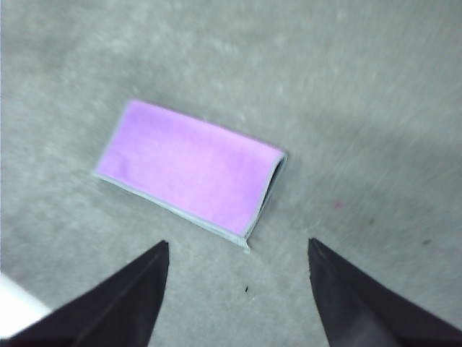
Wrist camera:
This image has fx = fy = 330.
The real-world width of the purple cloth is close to 11.7 centimeters.
